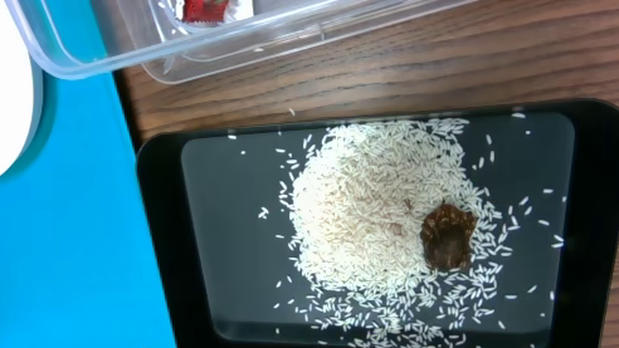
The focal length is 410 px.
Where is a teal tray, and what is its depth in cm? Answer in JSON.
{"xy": [40, 251], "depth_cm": 34.8}
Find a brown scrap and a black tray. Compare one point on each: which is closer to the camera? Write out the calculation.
Brown scrap: at (448, 235), depth ≈ 24.7 cm
Black tray: at (608, 251), depth ≈ 21.3 cm
Compare the depths: 21.3 < 24.7
Closer to the camera: black tray
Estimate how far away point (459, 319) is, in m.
0.283
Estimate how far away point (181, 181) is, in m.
0.292
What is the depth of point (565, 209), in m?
0.243
